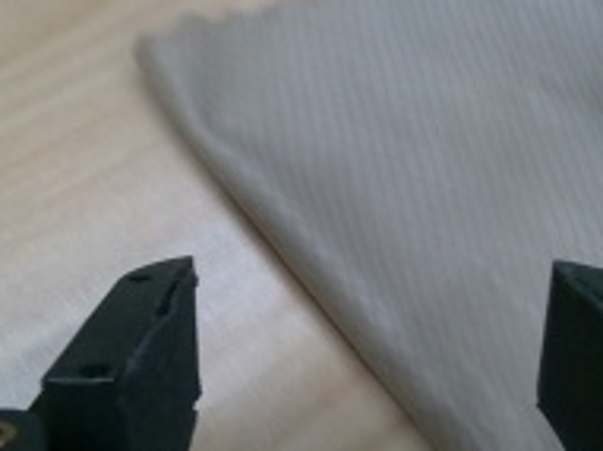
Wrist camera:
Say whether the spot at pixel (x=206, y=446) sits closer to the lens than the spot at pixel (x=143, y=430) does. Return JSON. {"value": false}
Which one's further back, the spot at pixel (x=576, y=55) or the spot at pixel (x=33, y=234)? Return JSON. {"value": "spot at pixel (x=576, y=55)"}
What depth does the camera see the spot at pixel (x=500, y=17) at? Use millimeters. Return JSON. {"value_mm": 183}
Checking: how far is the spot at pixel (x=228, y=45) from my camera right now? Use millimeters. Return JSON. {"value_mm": 165}
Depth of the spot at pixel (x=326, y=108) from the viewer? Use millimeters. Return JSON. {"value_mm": 160}
